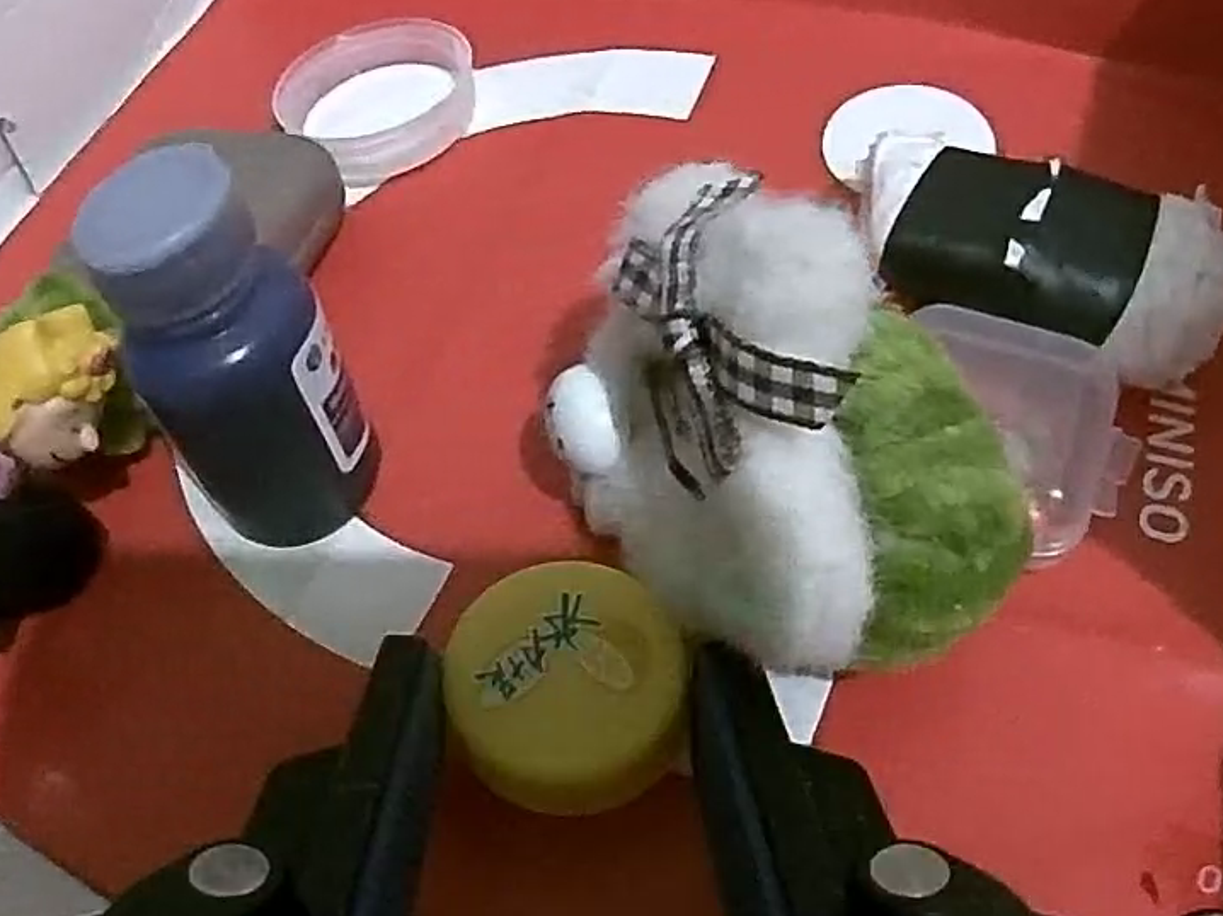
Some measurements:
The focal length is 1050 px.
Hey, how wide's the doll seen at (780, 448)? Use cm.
The width of the doll seen at (780, 448) is 6.0 cm.

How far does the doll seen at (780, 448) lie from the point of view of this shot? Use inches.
The depth of the doll seen at (780, 448) is 4.0 in.

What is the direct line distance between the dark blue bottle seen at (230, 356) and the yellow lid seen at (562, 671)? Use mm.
The distance separating the dark blue bottle seen at (230, 356) and the yellow lid seen at (562, 671) is roughly 55 mm.

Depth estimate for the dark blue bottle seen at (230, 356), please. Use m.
From the lens, the dark blue bottle seen at (230, 356) is about 0.124 m away.

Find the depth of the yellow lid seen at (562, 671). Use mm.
The camera sees the yellow lid seen at (562, 671) at a depth of 119 mm.

